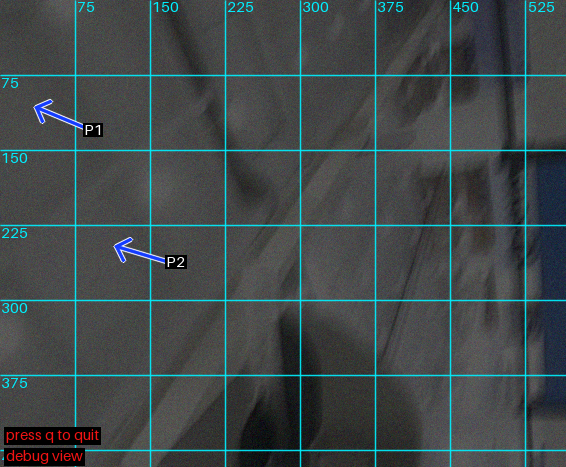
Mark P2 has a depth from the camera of 510 cm.
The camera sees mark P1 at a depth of 469 cm.
